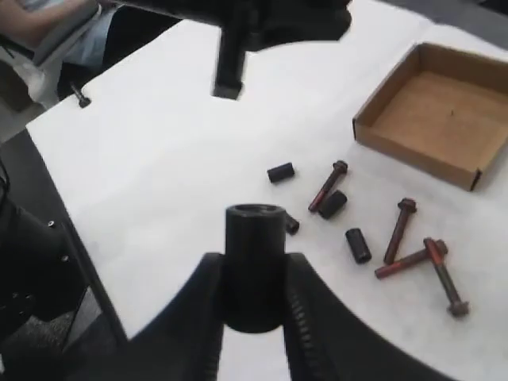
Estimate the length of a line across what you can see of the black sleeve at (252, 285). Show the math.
True span: about 3.6 cm
Endpoints: (252, 332), (254, 204)
Apparent span = sqrt((254 - 252)^2 + (332 - 204)^2) = 128 px
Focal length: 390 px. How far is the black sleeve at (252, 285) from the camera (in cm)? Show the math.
Depth = focal length * true span / apparent span = 390 * 3.6 / 128 = 11.0 cm
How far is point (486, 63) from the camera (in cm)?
47.7
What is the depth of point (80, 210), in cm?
56.7
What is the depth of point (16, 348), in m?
0.461
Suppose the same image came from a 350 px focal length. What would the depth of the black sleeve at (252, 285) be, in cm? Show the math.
Depth = focal length * true span / apparent span = 350 * 3.6 / 128 = 9.8 cm
